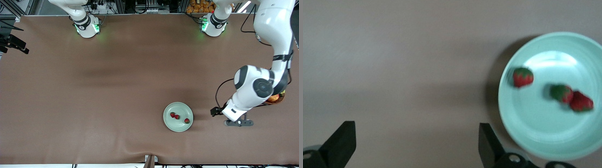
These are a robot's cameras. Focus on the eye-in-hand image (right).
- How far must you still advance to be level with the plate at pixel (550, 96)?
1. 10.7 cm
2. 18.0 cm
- 2.
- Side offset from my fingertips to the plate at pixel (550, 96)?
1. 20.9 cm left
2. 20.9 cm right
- 2.
